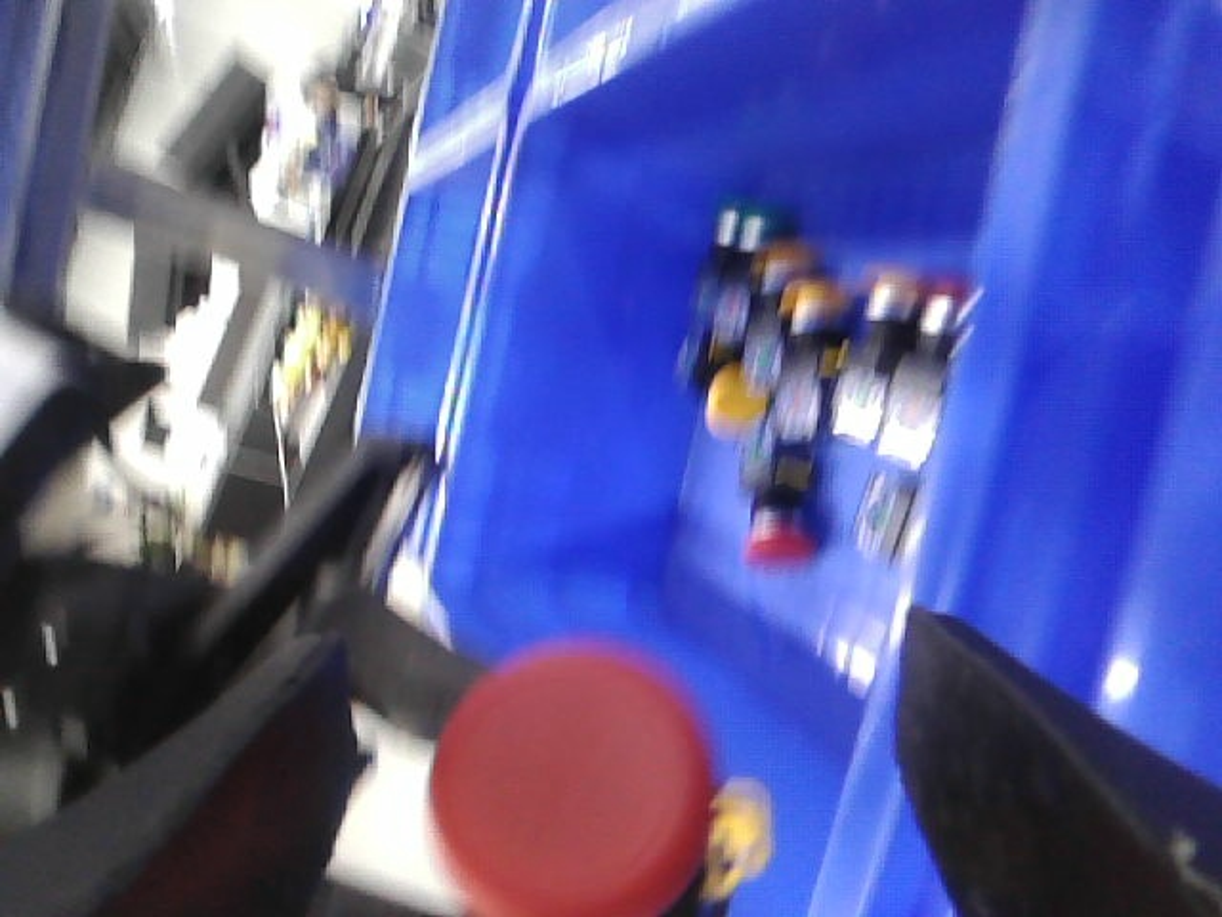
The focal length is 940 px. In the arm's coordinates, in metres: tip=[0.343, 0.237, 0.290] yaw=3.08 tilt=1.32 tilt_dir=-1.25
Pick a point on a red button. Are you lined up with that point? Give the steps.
Red button: at (569, 788)
Going straight down, the gripper lands at: (665, 706)
Offset right in the image ~ -0.011 m
Offset up in the image ~ -0.008 m
Image right, in the arm's axes = (cos(yaw), sin(yaw)) = (cos(3.08), sin(3.08)) = (-0.998, 0.062)
Image up, in the arm's axes = (-sin(yaw), cos(yaw)) = (-0.062, -0.998)
Move = offset right * image right + offset up * image up = -0.011 * (-0.998, 0.062) + (-0.008) * (-0.062, -0.998) = (0.011, 0.007) m
Goal = tip + move = (0.343, 0.237) + (0.011, 0.007) = (0.354, 0.244) m
Distance to move = sqrt(0.011**2 + 0.007**2) = 0.013 m
Lined up (within 0.02 m)? 0.013 < 0.02, so yes
